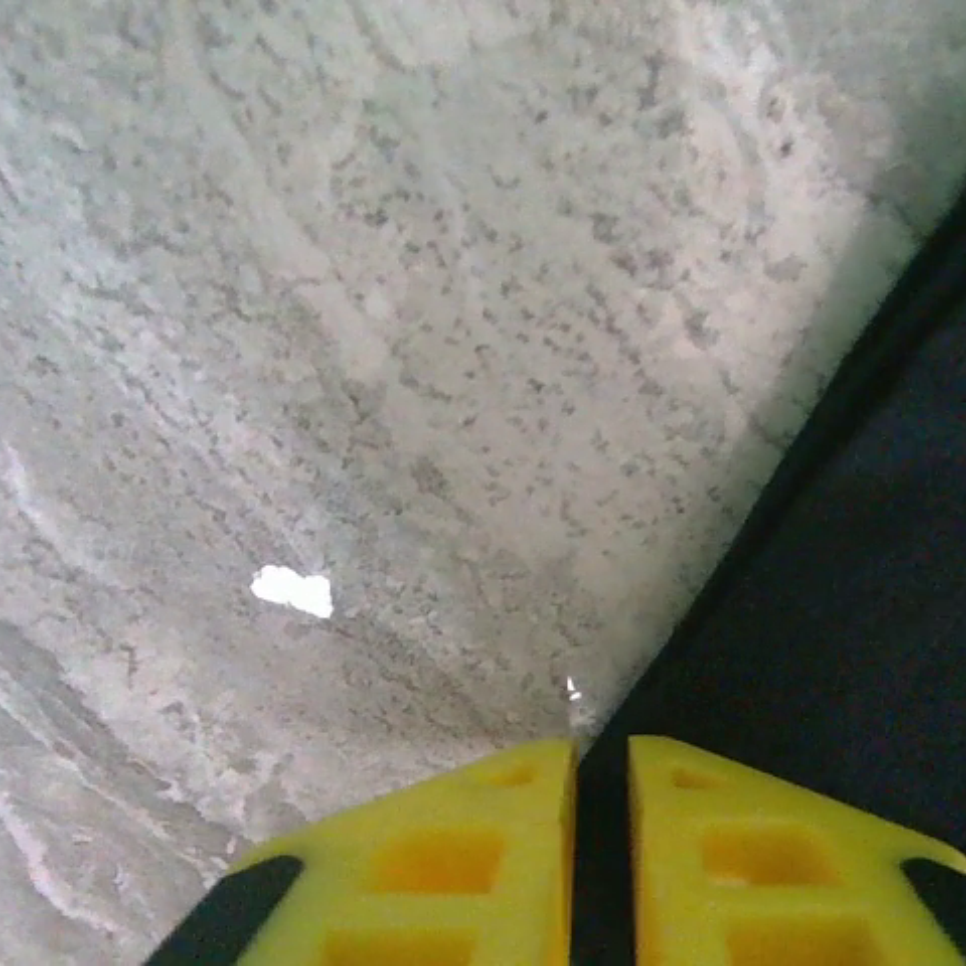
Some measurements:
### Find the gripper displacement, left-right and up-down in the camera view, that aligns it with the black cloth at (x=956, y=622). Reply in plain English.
1.6in to the right and 0.7in up to line up with the black cloth.

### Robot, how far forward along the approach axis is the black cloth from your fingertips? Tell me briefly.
0.3in.

